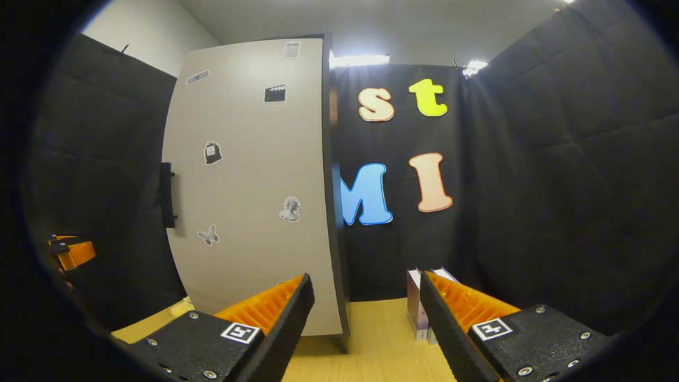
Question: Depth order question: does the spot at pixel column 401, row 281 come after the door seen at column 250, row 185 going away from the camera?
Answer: yes

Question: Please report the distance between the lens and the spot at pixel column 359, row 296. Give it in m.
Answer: roughly 0.930 meters

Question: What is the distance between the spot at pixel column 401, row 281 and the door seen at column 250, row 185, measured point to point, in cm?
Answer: roughly 79.8 centimeters

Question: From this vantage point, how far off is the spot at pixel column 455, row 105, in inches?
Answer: roughly 38.1 inches

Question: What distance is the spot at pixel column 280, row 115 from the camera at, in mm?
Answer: roughly 450 millimeters

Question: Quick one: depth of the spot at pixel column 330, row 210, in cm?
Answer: roughly 43.3 centimeters

